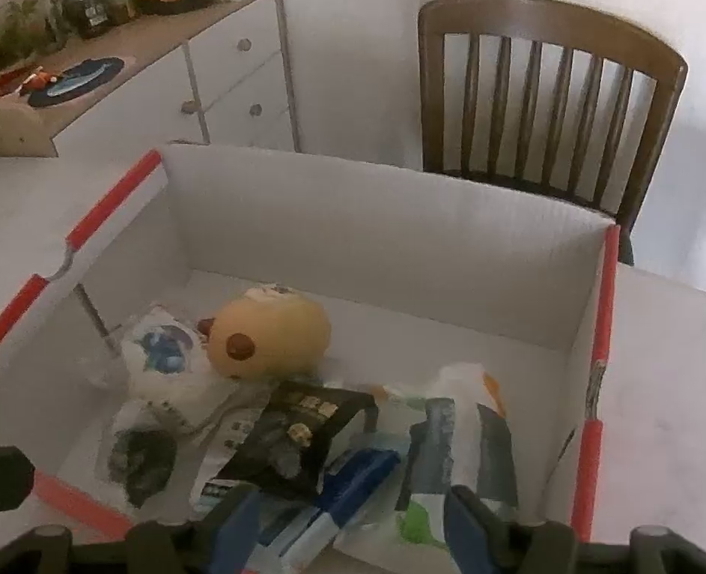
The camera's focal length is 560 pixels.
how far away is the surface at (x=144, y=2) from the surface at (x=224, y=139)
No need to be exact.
30 cm
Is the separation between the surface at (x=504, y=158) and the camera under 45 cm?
No
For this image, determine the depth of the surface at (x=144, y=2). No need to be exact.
85 cm
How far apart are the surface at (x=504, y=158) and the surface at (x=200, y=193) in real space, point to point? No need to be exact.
81 cm
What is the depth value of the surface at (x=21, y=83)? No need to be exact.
68 cm
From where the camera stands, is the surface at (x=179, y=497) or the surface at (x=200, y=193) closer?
The surface at (x=179, y=497)
